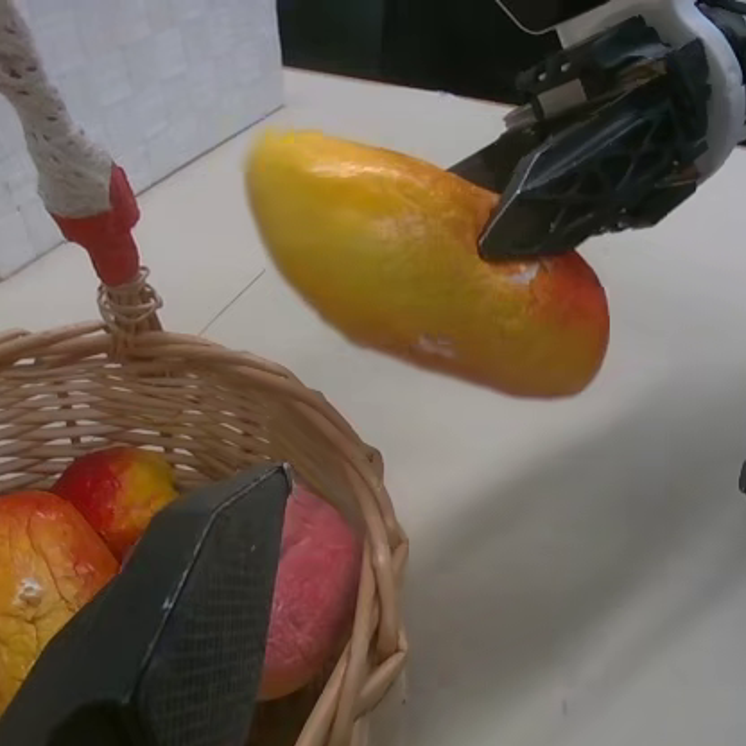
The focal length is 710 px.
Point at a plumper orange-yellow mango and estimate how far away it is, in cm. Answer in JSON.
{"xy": [368, 228], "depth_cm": 16.6}
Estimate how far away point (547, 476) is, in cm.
32.9
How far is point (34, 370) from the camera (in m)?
0.24
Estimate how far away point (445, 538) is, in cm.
30.2
